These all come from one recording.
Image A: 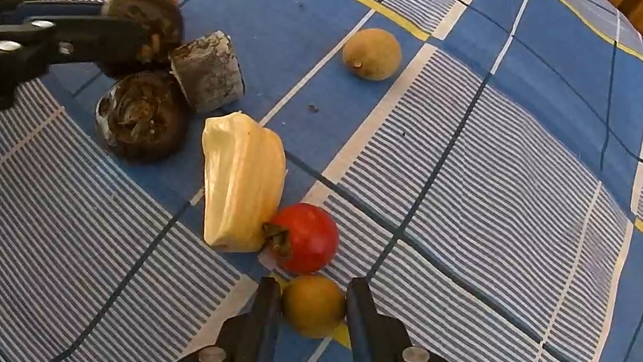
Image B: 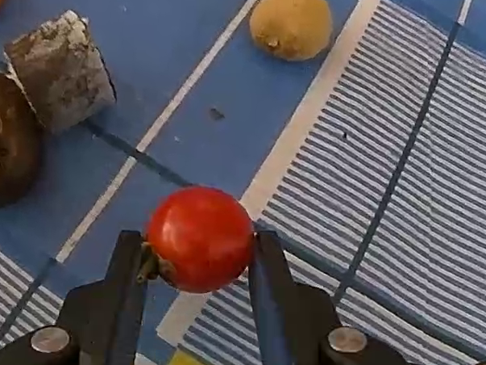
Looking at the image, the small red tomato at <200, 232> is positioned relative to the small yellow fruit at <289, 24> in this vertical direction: down.
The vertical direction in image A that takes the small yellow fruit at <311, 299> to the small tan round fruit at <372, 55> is up.
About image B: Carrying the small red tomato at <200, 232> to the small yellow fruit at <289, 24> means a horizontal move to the right in the frame.
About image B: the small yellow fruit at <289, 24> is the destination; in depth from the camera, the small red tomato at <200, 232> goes farther
